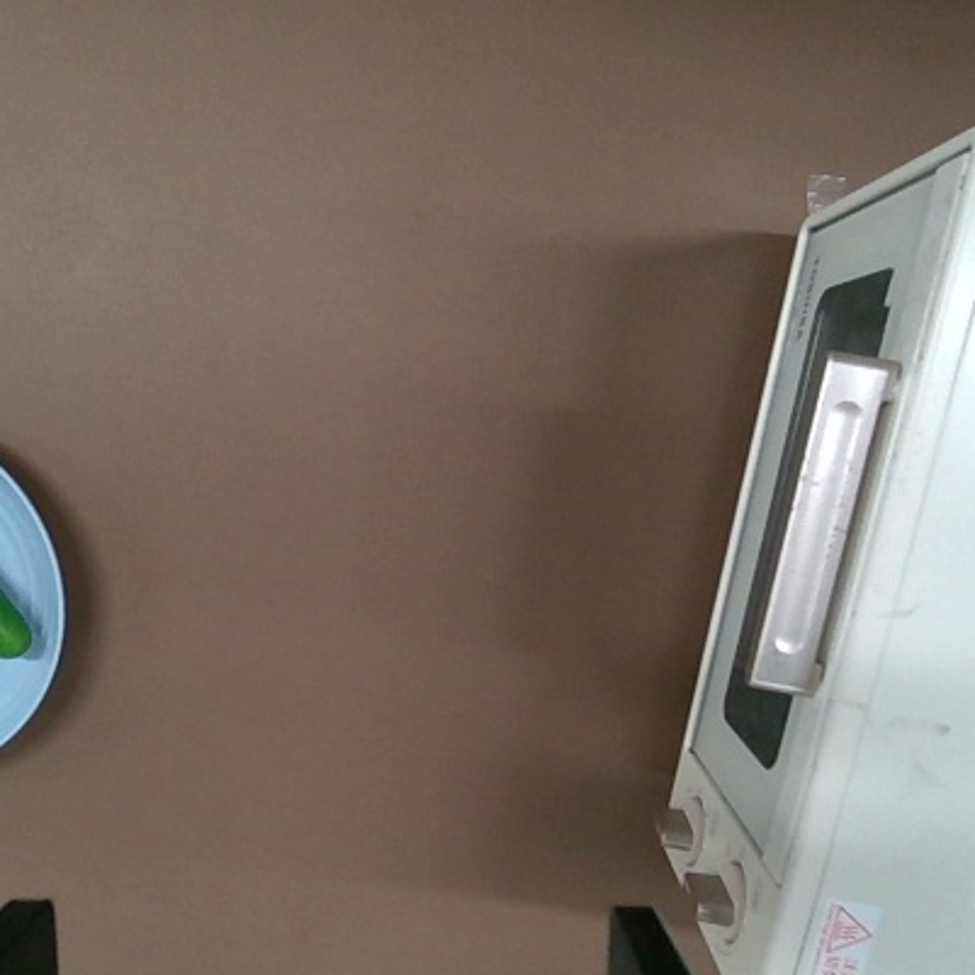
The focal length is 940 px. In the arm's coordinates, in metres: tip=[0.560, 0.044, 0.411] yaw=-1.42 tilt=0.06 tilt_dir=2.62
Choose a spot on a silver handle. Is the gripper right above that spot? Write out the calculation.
Silver handle: at (854, 387)
Going straight down, the gripper lands at: (420, 553)
Gap right in the picture ≈ 0.172 m
Gap up in the picture ≈ 0.088 m
Picture right, in the arm's axes = (cos(yaw), sin(yaw)) = (cos(-1.42), sin(-1.42)) = (0.150, -0.989)
Picture up, in the arm's axes = (-sin(yaw), cos(yaw)) = (0.989, 0.150)
Move = gap right × picture right + gap up × picture up = 0.172 × (0.150, -0.989) + 0.088 × (0.989, 0.150) = (0.113, -0.157) m
Target = tip + move = (0.560, 0.044) + (0.113, -0.157) = (0.673, -0.113) m
Distance to move = √(0.113² + (-0.157)²) = 0.193 m
Lined up (within 0.02 m)? 0.193 ≥ 0.02, so no
